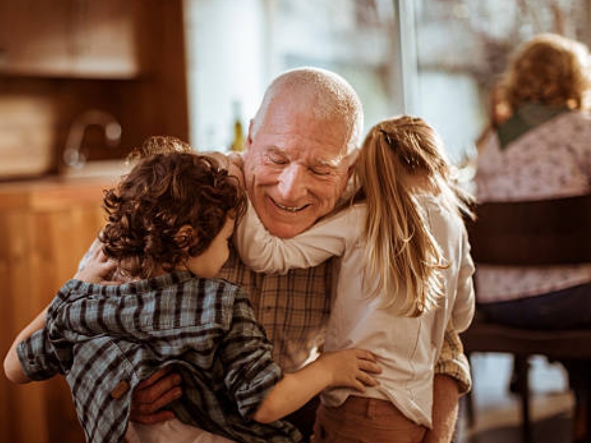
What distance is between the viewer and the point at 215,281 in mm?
1354

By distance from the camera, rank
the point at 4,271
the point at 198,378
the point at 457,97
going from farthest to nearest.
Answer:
the point at 457,97 > the point at 4,271 > the point at 198,378

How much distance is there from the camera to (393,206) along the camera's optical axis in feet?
4.82

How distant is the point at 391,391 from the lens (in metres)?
1.47

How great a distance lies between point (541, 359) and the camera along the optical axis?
446 centimetres

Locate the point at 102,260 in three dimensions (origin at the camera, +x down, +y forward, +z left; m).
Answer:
(0.07, 1.48, 0.35)

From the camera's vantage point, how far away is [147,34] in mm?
5923

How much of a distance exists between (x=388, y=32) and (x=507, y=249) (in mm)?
3371

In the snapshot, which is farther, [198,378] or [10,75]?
[10,75]

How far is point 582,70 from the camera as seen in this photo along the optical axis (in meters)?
2.97

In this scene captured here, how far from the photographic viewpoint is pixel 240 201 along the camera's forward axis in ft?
4.73

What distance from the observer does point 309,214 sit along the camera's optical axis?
151 cm

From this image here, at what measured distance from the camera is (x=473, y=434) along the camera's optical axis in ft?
10.6

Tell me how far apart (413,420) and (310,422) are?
14.8 inches

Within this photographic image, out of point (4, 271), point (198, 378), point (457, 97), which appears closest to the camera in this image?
point (198, 378)

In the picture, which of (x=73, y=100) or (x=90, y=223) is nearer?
(x=90, y=223)

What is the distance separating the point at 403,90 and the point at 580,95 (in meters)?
2.69

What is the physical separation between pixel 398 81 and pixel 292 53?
3.17 feet

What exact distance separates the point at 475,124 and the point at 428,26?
73cm

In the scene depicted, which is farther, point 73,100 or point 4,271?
point 73,100

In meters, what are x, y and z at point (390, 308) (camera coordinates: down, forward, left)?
(0.15, 1.47, -0.17)

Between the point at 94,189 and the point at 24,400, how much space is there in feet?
2.68

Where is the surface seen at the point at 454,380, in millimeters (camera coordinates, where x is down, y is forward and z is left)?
(315, 1644, -316)
